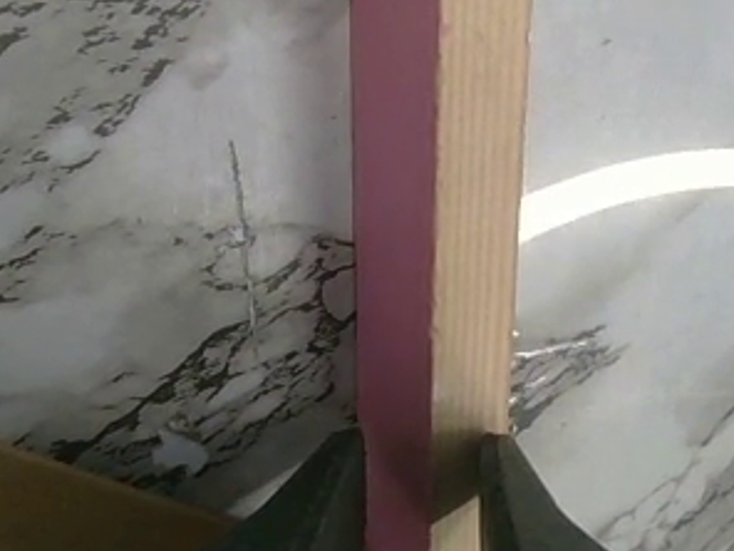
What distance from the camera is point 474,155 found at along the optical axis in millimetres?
130

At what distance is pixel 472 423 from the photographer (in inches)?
5.67

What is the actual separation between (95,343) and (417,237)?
0.045 meters

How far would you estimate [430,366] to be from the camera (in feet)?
0.451

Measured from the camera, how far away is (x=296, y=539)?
0.100 meters

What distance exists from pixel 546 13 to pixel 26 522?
0.349ft

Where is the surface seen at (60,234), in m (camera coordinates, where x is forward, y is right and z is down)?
(0.124, -0.037, -0.005)

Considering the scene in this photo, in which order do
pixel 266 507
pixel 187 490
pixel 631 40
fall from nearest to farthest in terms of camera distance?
pixel 266 507 < pixel 187 490 < pixel 631 40

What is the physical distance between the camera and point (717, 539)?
23.8cm

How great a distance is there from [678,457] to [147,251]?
13.9cm

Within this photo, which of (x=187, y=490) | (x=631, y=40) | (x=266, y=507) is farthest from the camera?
(x=631, y=40)

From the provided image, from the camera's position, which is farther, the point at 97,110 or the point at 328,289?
the point at 328,289

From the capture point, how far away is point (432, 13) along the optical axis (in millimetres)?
123

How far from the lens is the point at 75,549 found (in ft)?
0.426

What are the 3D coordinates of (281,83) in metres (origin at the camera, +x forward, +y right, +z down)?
(0.134, -0.011, -0.026)

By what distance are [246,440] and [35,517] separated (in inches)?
1.30

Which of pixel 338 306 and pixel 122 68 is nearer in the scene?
pixel 122 68

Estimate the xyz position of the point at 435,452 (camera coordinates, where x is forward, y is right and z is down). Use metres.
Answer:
(0.142, 0.010, 0.026)

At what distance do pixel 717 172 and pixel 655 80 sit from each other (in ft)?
0.096

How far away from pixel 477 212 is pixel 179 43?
0.144 ft

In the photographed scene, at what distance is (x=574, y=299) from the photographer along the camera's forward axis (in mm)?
179

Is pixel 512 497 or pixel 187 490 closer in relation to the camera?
pixel 512 497

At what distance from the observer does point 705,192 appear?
19.1cm
